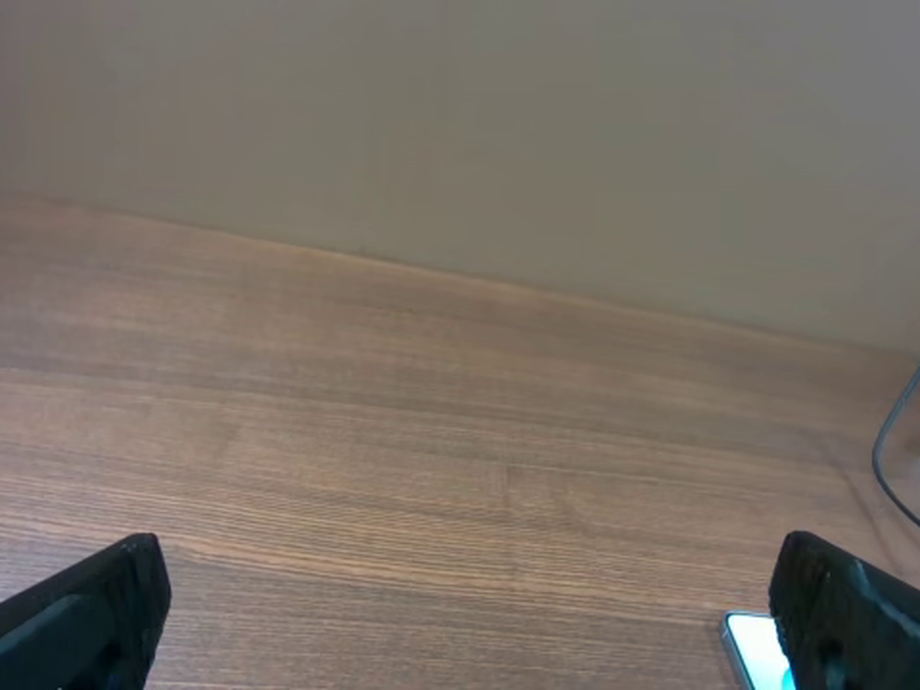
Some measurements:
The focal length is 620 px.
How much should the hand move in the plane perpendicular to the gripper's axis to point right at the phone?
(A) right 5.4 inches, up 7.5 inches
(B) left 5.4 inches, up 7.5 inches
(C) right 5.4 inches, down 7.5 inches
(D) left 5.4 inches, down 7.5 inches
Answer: (C)
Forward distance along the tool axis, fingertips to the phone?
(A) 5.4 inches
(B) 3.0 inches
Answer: (A)
